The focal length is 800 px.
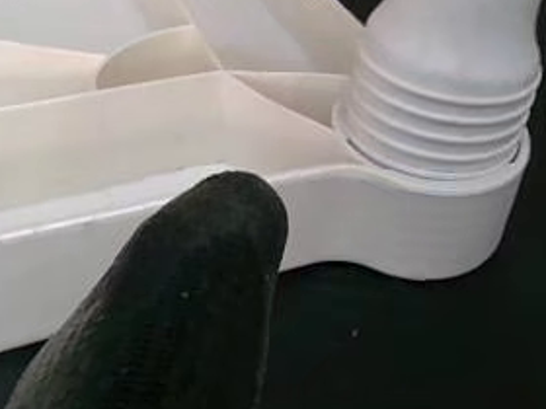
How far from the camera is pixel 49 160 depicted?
0.844ft

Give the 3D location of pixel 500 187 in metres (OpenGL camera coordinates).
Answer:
(0.067, 0.004, -0.231)

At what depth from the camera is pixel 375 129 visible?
233 mm

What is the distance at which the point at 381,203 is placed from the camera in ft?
0.754

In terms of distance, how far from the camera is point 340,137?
0.785 ft

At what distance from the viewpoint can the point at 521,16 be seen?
0.683ft

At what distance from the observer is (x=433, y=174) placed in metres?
0.227

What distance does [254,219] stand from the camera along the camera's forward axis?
9.3cm

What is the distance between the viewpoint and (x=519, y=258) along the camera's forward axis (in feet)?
0.833

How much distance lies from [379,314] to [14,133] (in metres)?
0.120

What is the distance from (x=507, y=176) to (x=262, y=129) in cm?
7.8

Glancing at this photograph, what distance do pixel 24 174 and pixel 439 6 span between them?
13.5 centimetres

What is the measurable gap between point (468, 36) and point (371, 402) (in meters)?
0.102

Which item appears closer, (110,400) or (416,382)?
(110,400)

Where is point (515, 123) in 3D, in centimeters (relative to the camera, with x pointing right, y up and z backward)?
(7.1, 2.3, -22.8)

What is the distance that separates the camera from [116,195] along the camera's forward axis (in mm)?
271

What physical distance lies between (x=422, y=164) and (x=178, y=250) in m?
0.156

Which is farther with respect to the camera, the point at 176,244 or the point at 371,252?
the point at 371,252

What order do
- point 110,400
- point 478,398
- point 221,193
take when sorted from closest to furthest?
point 110,400, point 221,193, point 478,398

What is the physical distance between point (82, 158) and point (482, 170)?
0.123 m

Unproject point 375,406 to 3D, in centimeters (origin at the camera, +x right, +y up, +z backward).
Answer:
(2.8, -5.3, -21.9)

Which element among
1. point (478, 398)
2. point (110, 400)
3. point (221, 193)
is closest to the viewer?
point (110, 400)
